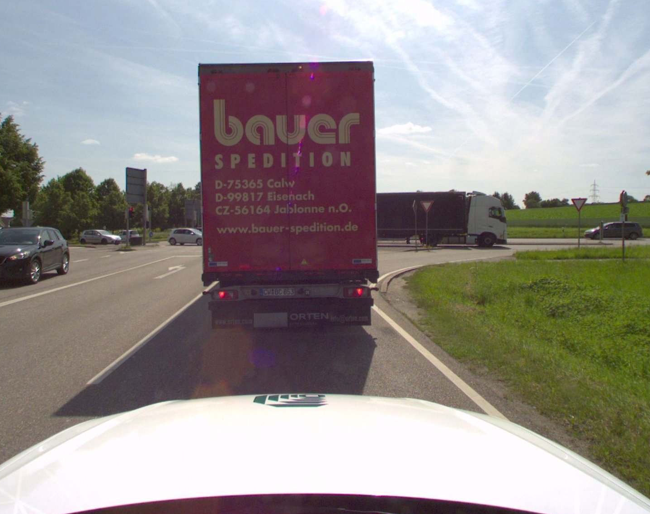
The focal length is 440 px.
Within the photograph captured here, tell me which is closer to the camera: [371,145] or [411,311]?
[371,145]

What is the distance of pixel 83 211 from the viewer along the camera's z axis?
71235 millimetres

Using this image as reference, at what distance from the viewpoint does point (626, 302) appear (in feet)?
30.0

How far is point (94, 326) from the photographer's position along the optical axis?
22.1ft

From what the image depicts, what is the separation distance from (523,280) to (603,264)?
7928 millimetres

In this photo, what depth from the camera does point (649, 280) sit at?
1297cm

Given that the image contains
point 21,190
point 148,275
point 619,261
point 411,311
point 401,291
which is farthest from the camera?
point 21,190

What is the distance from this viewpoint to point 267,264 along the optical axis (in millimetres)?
6372

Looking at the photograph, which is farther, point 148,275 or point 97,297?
point 148,275

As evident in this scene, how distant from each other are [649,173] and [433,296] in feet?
27.0

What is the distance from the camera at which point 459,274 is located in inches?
619

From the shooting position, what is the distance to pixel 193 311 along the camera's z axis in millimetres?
8050

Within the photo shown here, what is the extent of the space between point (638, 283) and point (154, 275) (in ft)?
45.5

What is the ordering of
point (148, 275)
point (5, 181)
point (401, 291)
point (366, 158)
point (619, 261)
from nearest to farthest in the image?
point (366, 158)
point (401, 291)
point (148, 275)
point (619, 261)
point (5, 181)

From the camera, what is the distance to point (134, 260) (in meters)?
20.2

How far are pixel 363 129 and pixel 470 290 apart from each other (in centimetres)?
796

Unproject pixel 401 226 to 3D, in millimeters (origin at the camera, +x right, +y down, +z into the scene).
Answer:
(5416, -2296, 33085)

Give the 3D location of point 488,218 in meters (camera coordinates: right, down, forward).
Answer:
(11.35, -2.77, 32.31)

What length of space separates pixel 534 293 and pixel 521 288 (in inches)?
27.8

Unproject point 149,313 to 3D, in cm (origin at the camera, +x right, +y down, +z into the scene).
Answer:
(-327, 101, 785)

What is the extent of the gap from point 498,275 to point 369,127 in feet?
29.3

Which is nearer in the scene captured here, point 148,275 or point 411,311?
point 411,311

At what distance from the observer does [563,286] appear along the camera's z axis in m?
11.1
